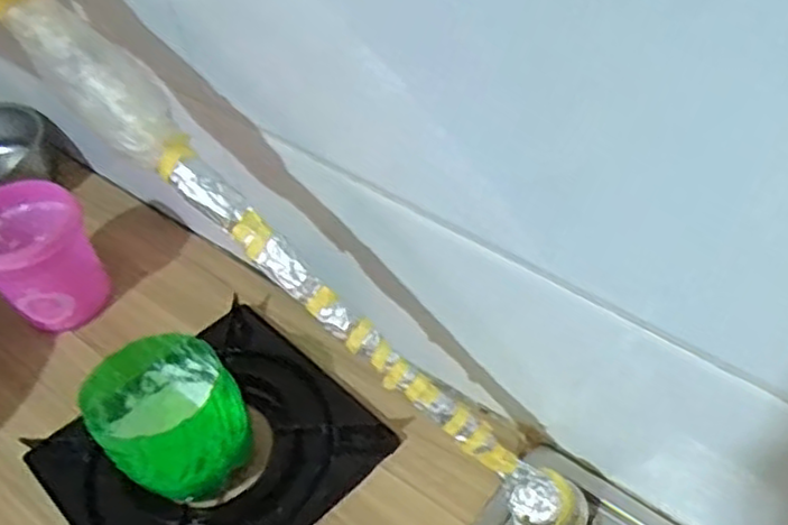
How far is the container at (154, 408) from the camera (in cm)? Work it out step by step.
Endpoints: (117, 350), (220, 495)
Actual span ≈ 12.7 cm
Span in pixels = √((220 - 117)² + (495 - 350)²) = 178 px
Focal length ≈ 740 px
Depth = focal length × actual span / span in pixels = 740 × 12.7 / 178 = 52.8 cm
